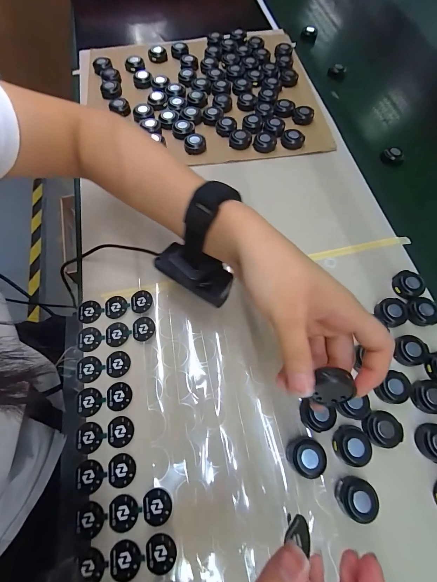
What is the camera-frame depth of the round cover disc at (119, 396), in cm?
24.6
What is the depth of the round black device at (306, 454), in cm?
22.9
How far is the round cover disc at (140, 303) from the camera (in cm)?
28.0
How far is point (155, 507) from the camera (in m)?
0.210
